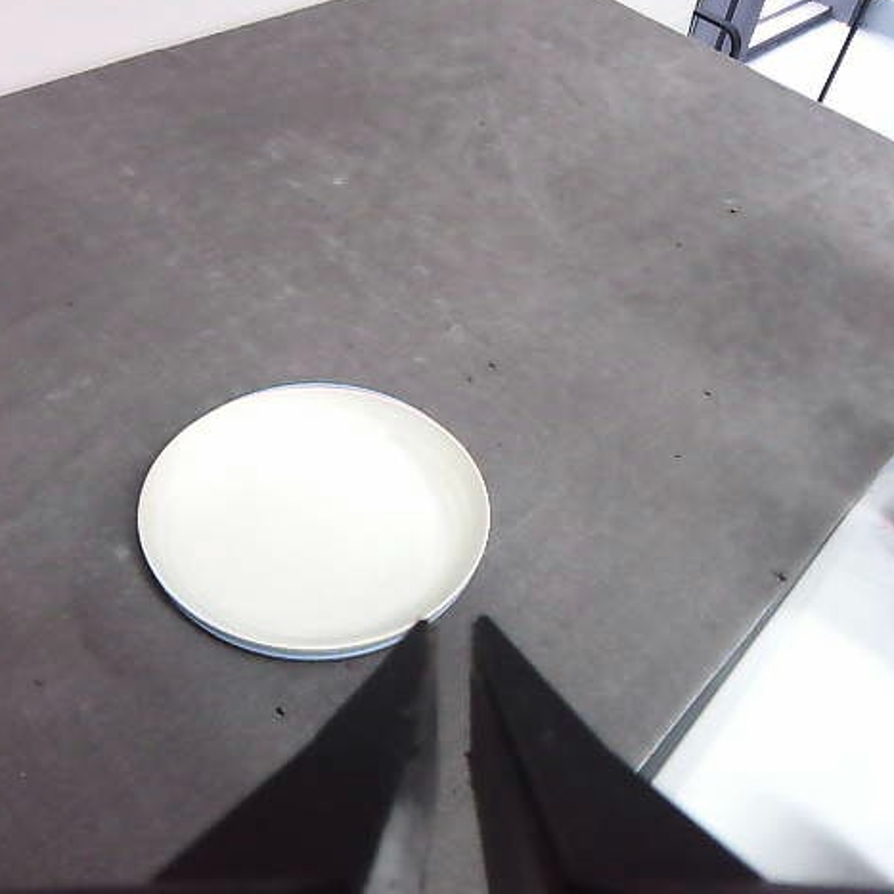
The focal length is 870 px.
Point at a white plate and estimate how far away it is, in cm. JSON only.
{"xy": [314, 519], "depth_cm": 53.3}
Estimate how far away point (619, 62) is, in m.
1.011
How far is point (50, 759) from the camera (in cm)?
42.7
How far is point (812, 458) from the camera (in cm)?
63.1
